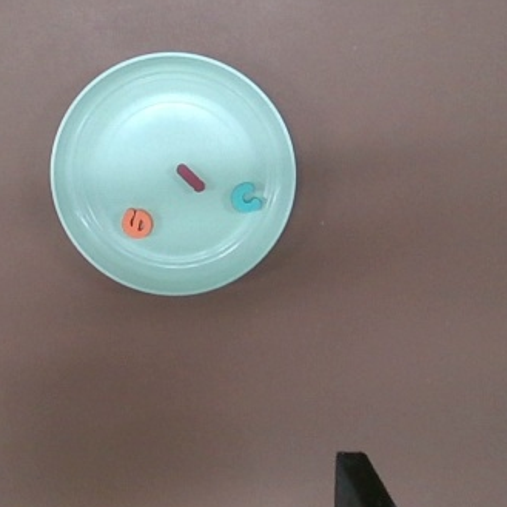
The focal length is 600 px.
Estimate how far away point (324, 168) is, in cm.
50.5
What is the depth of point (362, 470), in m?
0.136
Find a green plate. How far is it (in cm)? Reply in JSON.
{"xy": [165, 110], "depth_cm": 48.2}
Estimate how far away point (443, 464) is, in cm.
58.2
